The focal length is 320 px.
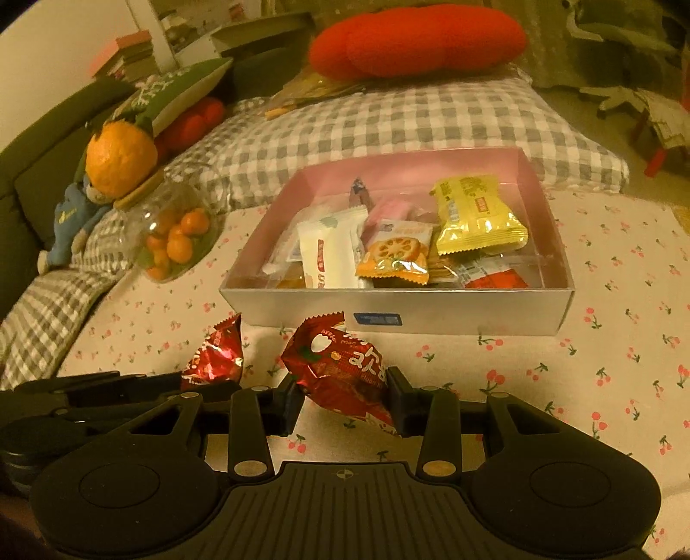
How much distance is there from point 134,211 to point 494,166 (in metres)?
0.425

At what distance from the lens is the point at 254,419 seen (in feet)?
0.251

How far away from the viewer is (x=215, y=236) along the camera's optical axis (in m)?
0.406

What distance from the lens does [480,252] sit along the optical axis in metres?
0.229

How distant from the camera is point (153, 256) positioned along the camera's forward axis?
36.4cm

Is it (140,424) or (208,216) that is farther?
(208,216)

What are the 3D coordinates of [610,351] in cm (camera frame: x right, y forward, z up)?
(17.9, 16.1, -3.7)

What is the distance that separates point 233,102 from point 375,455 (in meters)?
0.904

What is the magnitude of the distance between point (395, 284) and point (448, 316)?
1.79 inches

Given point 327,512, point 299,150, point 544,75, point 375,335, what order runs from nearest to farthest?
point 327,512
point 375,335
point 299,150
point 544,75

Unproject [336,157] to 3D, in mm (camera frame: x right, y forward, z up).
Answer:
(-12, 361, 167)

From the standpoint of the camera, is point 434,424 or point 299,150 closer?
point 434,424

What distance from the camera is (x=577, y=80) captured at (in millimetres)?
1173

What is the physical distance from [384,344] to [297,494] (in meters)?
0.177

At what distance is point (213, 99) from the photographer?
67.3cm

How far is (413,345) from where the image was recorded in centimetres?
21.5

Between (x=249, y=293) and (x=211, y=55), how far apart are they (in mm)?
1397

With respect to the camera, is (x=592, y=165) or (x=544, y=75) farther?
(x=544, y=75)

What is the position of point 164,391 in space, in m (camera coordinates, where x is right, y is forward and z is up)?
(-0.119, 0.181, -0.062)

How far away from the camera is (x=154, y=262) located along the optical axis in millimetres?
365

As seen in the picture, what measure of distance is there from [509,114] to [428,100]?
0.343 ft

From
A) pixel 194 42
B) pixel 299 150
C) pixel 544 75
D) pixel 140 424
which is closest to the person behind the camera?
pixel 140 424

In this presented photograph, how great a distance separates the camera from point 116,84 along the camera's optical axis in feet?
2.426
